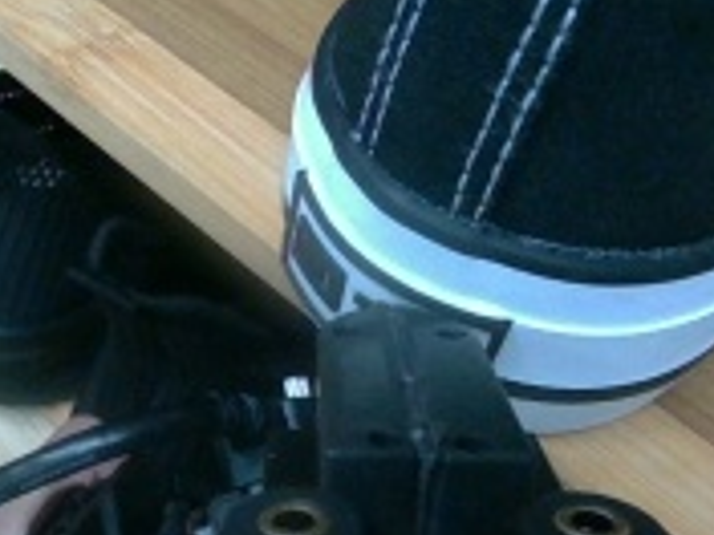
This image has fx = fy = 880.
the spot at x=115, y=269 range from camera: 20.4 centimeters.
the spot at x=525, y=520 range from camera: 7.4 centimeters.
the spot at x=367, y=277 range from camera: 9.5 centimeters.
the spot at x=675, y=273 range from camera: 10.8 centimeters.
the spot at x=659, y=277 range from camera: 10.7 centimeters.
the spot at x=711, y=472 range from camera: 12.1 centimeters.
